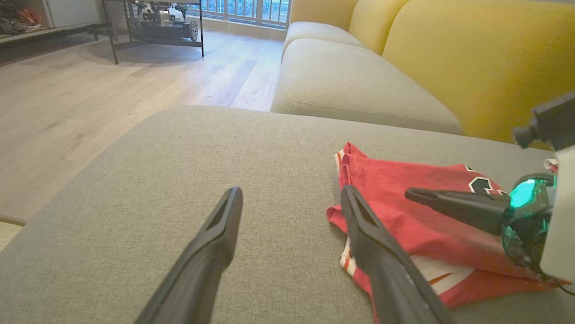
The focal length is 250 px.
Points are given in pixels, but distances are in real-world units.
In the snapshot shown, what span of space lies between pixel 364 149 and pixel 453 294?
23.6 centimetres

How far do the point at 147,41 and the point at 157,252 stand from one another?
2529 mm

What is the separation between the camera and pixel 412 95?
801mm

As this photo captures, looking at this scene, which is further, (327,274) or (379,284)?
(327,274)

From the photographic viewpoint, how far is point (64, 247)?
216mm

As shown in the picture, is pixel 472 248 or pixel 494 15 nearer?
pixel 472 248

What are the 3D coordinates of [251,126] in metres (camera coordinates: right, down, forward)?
(-0.060, -0.060, 0.431)

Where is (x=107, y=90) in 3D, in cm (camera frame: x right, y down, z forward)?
(-99.8, -39.8, 139.2)

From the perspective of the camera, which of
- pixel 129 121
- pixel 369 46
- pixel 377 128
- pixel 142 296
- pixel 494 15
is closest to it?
pixel 142 296

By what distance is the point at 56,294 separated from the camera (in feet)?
0.60

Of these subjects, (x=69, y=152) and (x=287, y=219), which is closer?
(x=287, y=219)

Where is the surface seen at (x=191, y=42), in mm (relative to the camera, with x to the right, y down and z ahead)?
(-858, -1068, 2285)

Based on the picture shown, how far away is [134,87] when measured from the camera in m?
1.47

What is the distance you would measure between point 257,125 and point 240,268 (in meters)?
0.27

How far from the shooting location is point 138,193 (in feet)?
0.90

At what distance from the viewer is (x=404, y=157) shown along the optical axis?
38.9 centimetres

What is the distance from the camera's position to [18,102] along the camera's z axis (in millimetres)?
1161

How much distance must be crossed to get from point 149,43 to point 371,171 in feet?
9.01

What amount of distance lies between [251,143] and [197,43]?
2.29 m

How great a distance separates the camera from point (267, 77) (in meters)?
1.99

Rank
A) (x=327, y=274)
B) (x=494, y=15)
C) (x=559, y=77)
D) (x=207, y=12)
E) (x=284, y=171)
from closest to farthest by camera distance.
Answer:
(x=327, y=274), (x=284, y=171), (x=559, y=77), (x=494, y=15), (x=207, y=12)

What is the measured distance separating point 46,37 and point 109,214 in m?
2.83

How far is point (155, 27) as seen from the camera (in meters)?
2.42
